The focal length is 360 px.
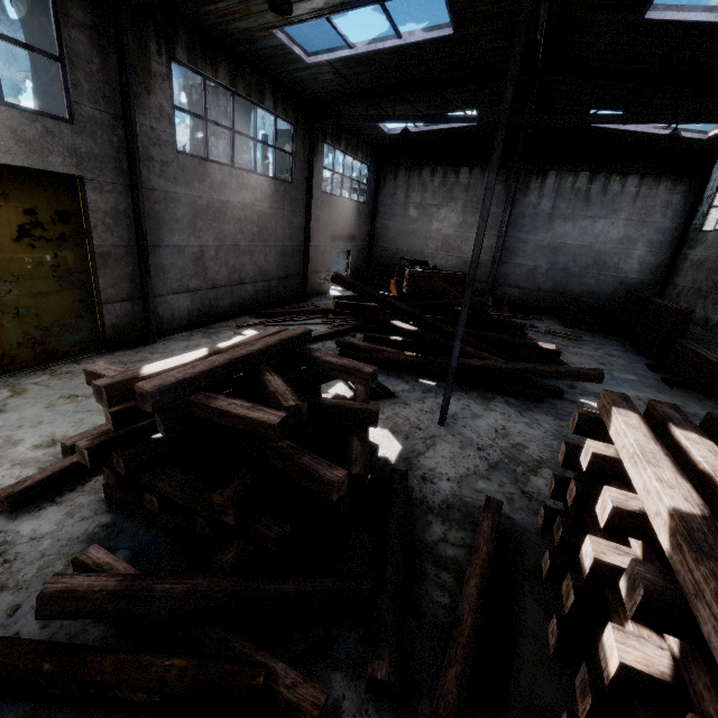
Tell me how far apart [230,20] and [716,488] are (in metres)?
12.8

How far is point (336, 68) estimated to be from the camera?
11445mm

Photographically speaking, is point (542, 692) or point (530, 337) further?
point (530, 337)

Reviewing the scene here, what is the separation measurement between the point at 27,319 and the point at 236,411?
6.74 m

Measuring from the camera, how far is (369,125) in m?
16.8

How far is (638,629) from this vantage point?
95.2 inches

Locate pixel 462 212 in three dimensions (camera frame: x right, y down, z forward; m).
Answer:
(5.93, -8.37, 20.53)

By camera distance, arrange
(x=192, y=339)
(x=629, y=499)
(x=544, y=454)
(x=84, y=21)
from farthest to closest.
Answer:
1. (x=192, y=339)
2. (x=84, y=21)
3. (x=544, y=454)
4. (x=629, y=499)

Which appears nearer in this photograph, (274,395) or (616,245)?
(274,395)

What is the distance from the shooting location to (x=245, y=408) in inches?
145

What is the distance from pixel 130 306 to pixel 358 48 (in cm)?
964

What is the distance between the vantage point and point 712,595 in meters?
1.72

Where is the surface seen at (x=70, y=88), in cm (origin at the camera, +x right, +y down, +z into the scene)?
(-561, -526, 697)

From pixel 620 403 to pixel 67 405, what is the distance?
8341 mm

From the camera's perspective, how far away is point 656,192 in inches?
674

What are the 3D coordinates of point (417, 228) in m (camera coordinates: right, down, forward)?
(3.56, -7.90, 21.70)

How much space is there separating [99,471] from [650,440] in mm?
6357

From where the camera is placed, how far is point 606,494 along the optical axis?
8.86 feet

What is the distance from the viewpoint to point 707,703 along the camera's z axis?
1723mm

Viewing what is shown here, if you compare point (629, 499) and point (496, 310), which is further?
point (496, 310)

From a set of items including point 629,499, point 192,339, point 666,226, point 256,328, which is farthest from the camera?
point 666,226

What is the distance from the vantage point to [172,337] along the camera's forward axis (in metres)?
10.3

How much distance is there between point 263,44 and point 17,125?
22.4ft
